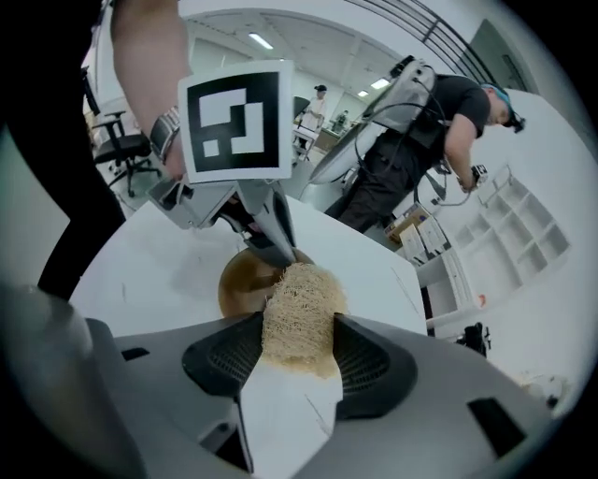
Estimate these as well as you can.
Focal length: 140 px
Prompt: Does the gap between the lens and the sponge exceed 20 cm? Answer yes or no.
Response: No.

